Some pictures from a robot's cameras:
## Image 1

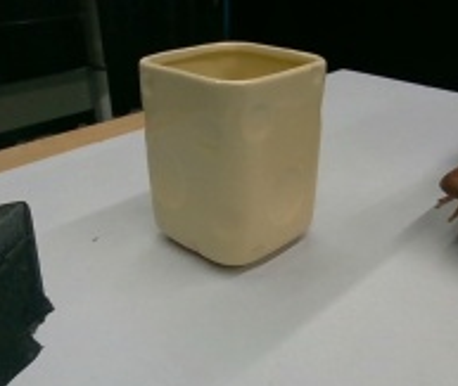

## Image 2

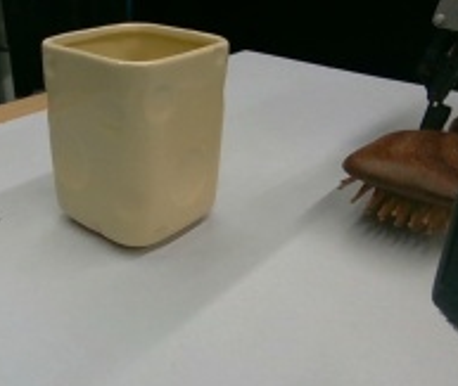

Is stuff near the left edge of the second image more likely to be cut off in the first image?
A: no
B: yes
A
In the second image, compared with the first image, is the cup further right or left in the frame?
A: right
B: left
B
